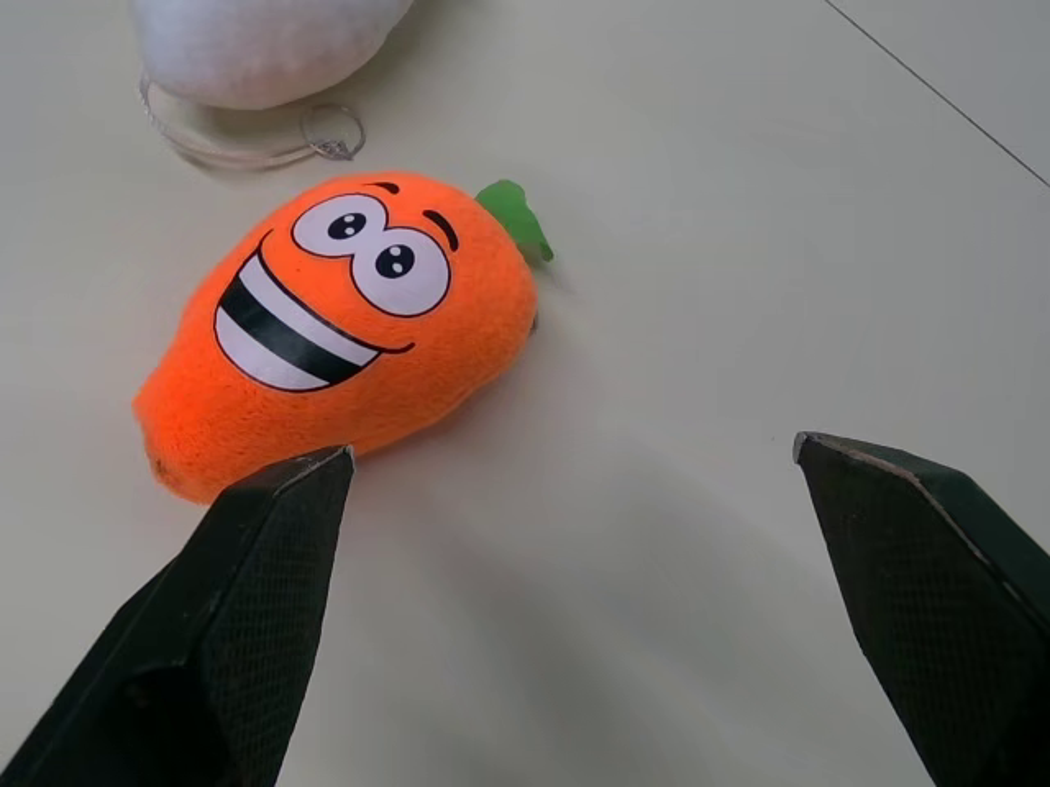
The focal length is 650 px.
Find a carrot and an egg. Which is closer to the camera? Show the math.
Carrot: at (345, 328), depth ≈ 14.6 cm
Egg: at (263, 43), depth ≈ 17.9 cm
Comparison: 14.6 < 17.9
Closer to the camera: carrot
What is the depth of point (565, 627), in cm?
17.0
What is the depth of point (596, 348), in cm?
20.0
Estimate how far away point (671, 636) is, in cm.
17.0
